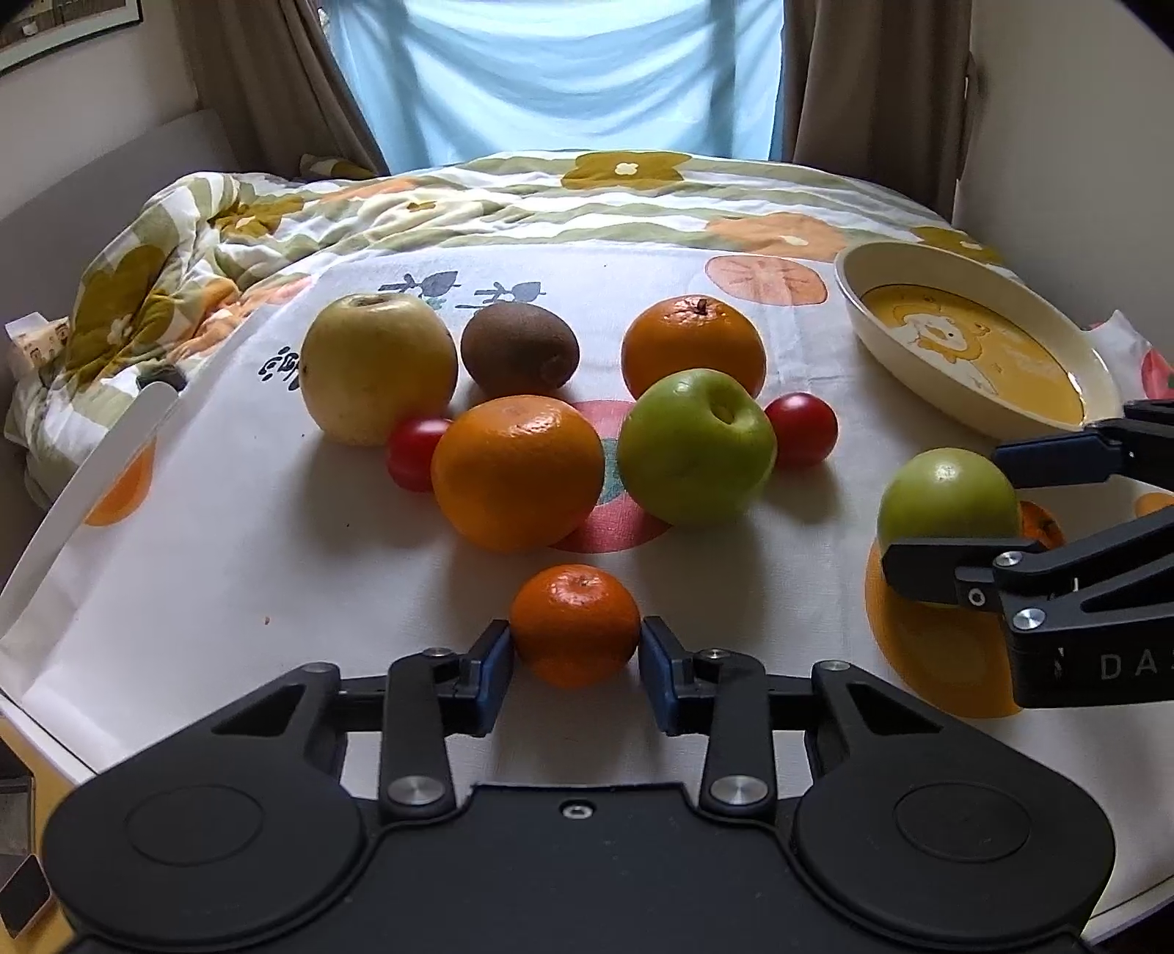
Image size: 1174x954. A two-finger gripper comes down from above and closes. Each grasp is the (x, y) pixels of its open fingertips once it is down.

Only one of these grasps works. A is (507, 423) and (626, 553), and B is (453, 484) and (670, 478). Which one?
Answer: A

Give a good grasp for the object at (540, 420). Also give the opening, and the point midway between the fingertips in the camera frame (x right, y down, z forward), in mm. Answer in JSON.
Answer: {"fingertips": [[395, 517], [616, 432]], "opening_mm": 89, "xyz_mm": [-26, -13, 200]}

